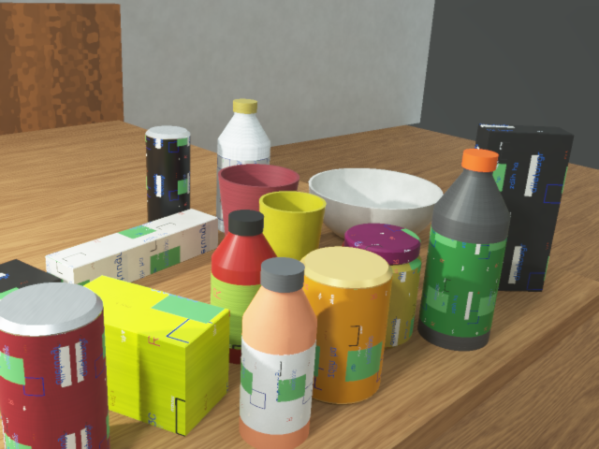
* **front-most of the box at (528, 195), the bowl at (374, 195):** The box
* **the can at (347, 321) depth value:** 51.4 centimetres
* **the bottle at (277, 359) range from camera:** 46.2 centimetres
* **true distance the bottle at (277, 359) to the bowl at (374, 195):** 52.7 centimetres
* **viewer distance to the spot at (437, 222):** 61.6 centimetres
